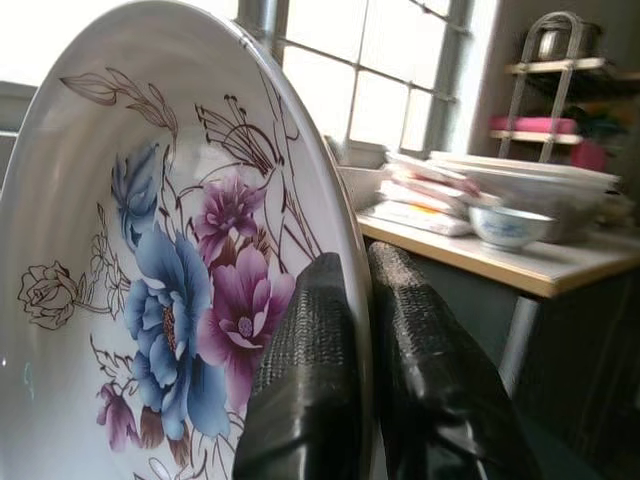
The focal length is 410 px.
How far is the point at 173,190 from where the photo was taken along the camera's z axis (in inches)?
5.79

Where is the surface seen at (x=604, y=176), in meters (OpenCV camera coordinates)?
(0.599, -0.123, 0.855)

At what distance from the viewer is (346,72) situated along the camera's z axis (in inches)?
35.18

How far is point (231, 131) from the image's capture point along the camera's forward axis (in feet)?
0.412

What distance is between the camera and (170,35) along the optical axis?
11.6cm

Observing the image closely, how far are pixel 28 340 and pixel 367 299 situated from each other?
177 millimetres

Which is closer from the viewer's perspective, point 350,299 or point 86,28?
point 350,299

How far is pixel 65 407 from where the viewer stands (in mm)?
169

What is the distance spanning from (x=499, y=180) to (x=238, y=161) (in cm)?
84.8

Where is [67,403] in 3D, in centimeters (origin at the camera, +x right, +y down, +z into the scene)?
(-10.6, 7.1, 17.0)

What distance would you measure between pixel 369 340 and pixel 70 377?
161mm

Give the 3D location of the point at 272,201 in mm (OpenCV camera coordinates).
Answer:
(-14, -10, 118)

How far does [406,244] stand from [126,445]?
1.874ft

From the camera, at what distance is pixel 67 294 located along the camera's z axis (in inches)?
7.18

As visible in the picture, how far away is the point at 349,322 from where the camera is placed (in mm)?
67

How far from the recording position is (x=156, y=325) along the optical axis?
0.152m

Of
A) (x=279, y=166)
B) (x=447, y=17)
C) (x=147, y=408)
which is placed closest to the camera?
(x=279, y=166)

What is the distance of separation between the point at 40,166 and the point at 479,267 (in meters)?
0.542

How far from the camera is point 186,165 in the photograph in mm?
143

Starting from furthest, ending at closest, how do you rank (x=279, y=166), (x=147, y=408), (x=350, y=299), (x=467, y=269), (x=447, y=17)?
(x=447, y=17)
(x=467, y=269)
(x=147, y=408)
(x=279, y=166)
(x=350, y=299)

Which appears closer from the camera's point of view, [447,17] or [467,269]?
[467,269]

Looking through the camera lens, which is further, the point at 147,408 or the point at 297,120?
the point at 147,408

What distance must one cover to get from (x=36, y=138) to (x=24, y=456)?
129 millimetres
